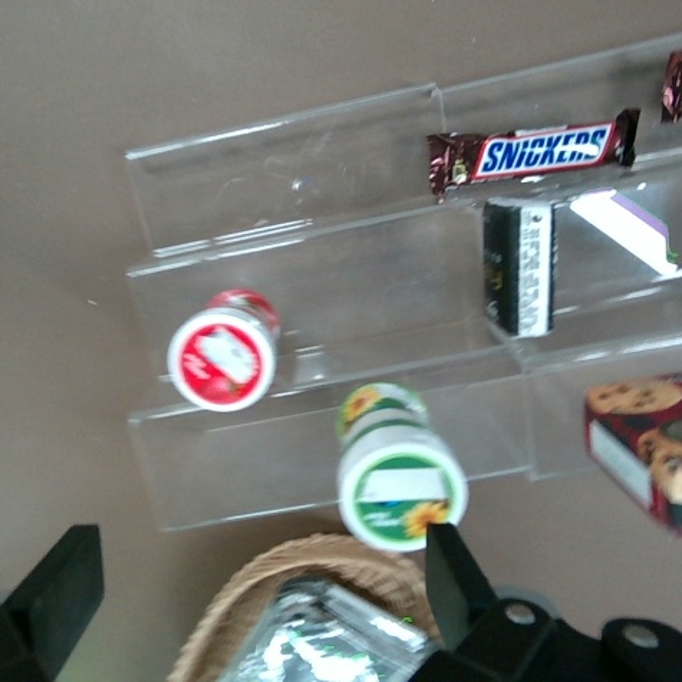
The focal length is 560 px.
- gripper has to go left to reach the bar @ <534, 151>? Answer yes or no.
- no
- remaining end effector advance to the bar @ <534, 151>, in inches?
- That'd be 9.5 in.
